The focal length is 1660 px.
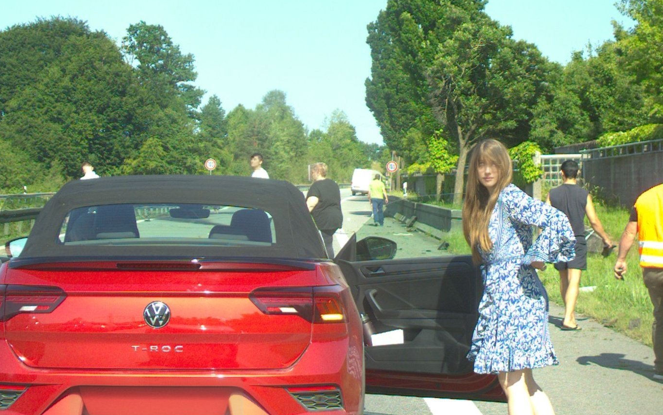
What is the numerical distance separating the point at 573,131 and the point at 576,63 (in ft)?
10.7

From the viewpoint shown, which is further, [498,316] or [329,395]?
[498,316]

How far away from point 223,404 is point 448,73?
4823 centimetres

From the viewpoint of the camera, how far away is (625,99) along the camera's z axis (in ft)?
170

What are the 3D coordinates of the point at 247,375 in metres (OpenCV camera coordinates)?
(-0.35, 0.69, 6.84)

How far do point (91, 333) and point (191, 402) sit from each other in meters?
0.50

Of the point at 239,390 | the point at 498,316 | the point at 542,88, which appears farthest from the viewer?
the point at 542,88

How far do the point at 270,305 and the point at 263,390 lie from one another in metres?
0.35

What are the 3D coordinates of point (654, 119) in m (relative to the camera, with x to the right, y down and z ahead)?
(8.59, -2.33, 44.44)

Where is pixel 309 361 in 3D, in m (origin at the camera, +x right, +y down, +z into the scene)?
(-0.09, 0.63, 6.88)

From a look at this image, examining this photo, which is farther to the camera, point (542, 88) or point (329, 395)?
point (542, 88)

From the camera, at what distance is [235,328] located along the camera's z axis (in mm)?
6786

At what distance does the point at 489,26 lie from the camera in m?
55.1

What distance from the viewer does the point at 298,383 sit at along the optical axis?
6.79m

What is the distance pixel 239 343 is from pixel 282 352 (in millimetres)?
184

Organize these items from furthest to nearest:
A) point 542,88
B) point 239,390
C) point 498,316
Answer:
point 542,88 → point 498,316 → point 239,390

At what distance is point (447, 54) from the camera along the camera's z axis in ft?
209

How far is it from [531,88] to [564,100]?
152 centimetres

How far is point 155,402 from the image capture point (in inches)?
270

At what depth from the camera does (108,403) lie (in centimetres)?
681

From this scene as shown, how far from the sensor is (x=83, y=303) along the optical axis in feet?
22.3

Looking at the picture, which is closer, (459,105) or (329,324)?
(329,324)

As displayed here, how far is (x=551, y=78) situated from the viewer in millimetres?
53700
